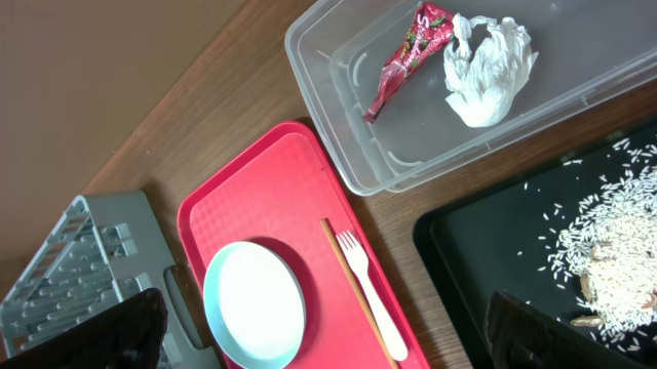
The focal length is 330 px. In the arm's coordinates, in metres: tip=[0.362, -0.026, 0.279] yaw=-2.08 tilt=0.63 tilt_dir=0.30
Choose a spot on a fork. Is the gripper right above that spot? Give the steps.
Fork: at (350, 245)
Spot straight below the gripper: (455, 216)
Offset right in the image ≈ -0.120 m
Offset up in the image ≈ -0.042 m
Image right, in the arm's axes = (cos(yaw), sin(yaw)) = (cos(-2.08), sin(-2.08)) = (-0.487, -0.873)
Image up, in the arm's axes = (-sin(yaw), cos(yaw)) = (0.873, -0.487)
Move = offset right × image right + offset up × image up = -0.120 × (-0.487, -0.873) + (-0.042) × (0.873, -0.487) = (0.022, 0.125) m
New position = tip + move = (0.362, -0.026) + (0.022, 0.125) = (0.384, 0.099) m
Distance to move = √(0.022² + 0.125²) = 0.127 m
Lined up (within 0.02 m)? 0.127 ≥ 0.02, so no
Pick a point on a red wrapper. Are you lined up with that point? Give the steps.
Red wrapper: at (429, 32)
Spot straight below the gripper: (455, 216)
Offset right in the image ≈ -0.024 m
Offset up in the image ≈ 0.191 m
Image right, in the arm's axes = (cos(yaw), sin(yaw)) = (cos(-2.08), sin(-2.08)) = (-0.487, -0.873)
Image up, in the arm's axes = (-sin(yaw), cos(yaw)) = (0.873, -0.487)
Move = offset right × image right + offset up × image up = -0.024 × (-0.487, -0.873) + 0.191 × (0.873, -0.487) = (0.178, -0.072) m
New position = tip + move = (0.362, -0.026) + (0.178, -0.072) = (0.540, -0.098) m
Distance to move = √(0.178² + (-0.072)²) = 0.192 m
Lined up (within 0.02 m)? 0.192 ≥ 0.02, so no
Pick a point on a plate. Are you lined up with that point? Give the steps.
Plate: at (254, 305)
Spot straight below the gripper: (455, 216)
Offset right in the image ≈ -0.278 m
Offset up in the image ≈ -0.148 m
Image right, in the arm's axes = (cos(yaw), sin(yaw)) = (cos(-2.08), sin(-2.08)) = (-0.487, -0.873)
Image up, in the arm's axes = (-sin(yaw), cos(yaw)) = (0.873, -0.487)
Move = offset right × image right + offset up × image up = -0.278 × (-0.487, -0.873) + (-0.148) × (0.873, -0.487) = (0.006, 0.315) m
New position = tip + move = (0.362, -0.026) + (0.006, 0.315) = (0.368, 0.289) m
Distance to move = √(0.006² + 0.315²) = 0.315 m
Lined up (within 0.02 m)? 0.315 ≥ 0.02, so no
